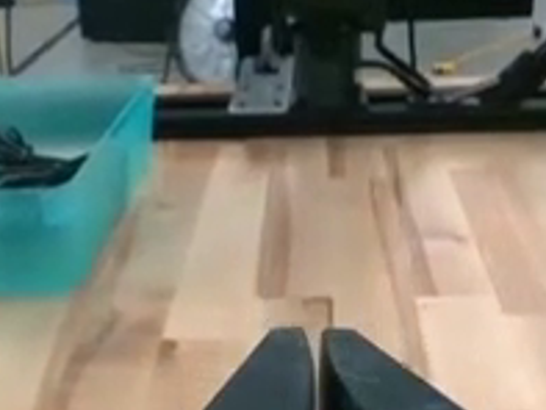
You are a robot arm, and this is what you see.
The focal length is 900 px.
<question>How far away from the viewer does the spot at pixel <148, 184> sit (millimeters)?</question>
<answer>about 502 mm</answer>
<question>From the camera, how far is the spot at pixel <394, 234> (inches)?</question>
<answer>about 17.3 in</answer>
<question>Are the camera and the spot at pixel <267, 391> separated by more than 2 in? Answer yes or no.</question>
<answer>yes</answer>
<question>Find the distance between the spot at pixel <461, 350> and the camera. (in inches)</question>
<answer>about 14.0 in</answer>
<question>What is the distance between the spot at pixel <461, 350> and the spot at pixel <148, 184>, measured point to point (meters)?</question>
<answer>about 0.217 m</answer>
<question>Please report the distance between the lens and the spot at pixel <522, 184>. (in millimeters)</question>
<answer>about 484 mm</answer>
